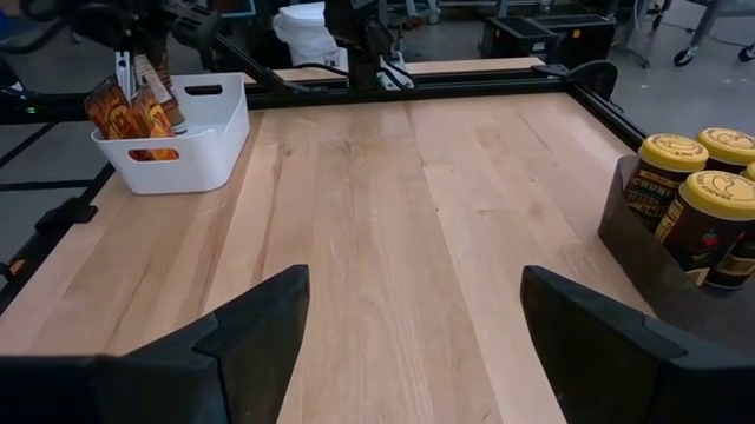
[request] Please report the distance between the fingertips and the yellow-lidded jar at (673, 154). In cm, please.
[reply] About 32 centimetres from the yellow-lidded jar at (673, 154).
